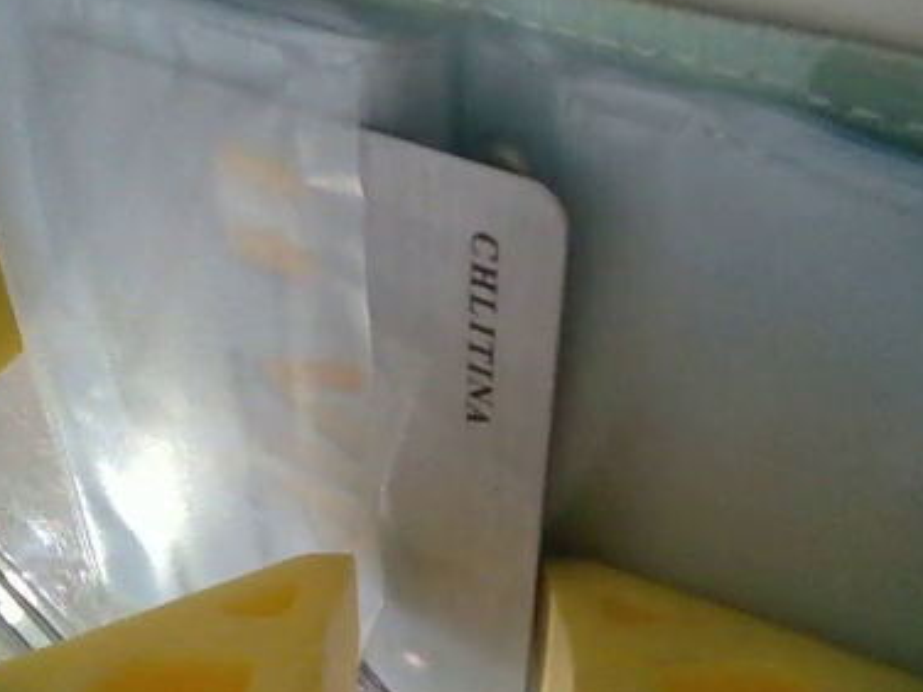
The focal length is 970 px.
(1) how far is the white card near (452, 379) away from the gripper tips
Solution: 0.026 meters
